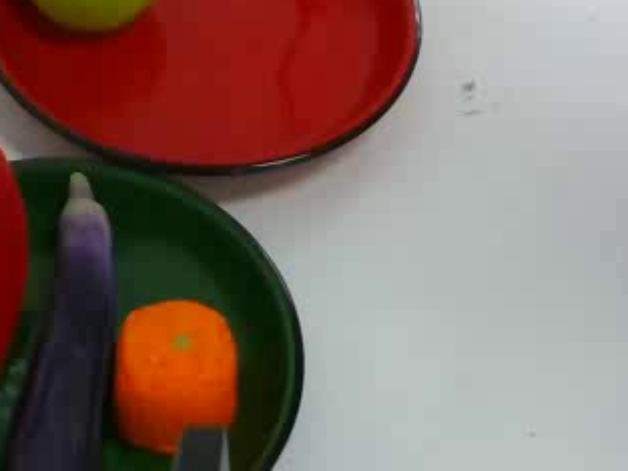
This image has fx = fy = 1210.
What's the camera depth reading for the spot at pixel column 558, row 469? I need it in m. Leave out the unit.
0.562

What's the camera depth reading for the green plate at column 233, row 261? I need it in m. Leave out the unit.
0.593

What's the camera depth reading for the spot at pixel column 29, row 163? I need it in m. Leave out the unit.
0.605

What's the camera depth reading for the spot at pixel column 277, row 135? I need it in m. Leave out the unit.
0.657

What's the camera depth reading for the spot at pixel column 410, row 91? I need it in m. Leave out the unit.
0.700

What's the camera depth reading for the spot at pixel column 3, row 123? I need it in m. Leave out the unit.
0.648

